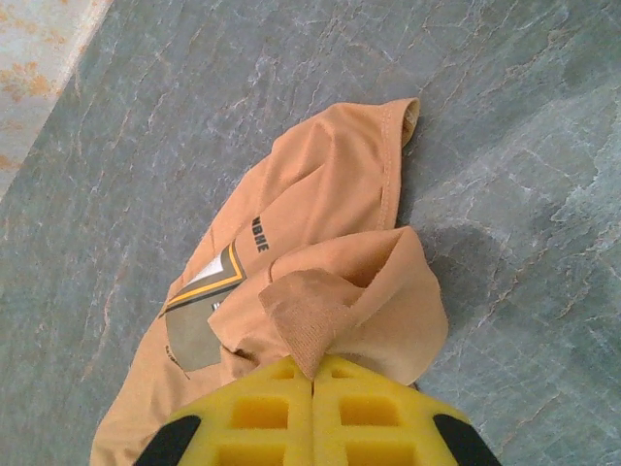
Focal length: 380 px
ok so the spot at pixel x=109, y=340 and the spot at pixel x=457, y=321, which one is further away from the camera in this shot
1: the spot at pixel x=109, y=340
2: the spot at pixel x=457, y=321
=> 1
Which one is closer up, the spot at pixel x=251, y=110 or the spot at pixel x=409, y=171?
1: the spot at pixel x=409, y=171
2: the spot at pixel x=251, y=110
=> 1
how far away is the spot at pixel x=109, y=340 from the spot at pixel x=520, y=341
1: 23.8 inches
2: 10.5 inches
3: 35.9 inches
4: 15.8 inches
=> 4
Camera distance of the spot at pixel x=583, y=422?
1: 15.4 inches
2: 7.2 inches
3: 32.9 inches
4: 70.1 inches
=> 2
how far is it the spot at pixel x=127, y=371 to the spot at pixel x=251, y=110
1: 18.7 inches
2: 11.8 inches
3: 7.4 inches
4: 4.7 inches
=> 2
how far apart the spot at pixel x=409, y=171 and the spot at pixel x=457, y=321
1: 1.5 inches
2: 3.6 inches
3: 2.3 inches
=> 2
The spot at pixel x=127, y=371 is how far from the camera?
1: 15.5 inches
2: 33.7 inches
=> 1
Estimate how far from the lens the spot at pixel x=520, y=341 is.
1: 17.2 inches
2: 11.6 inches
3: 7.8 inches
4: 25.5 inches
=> 3
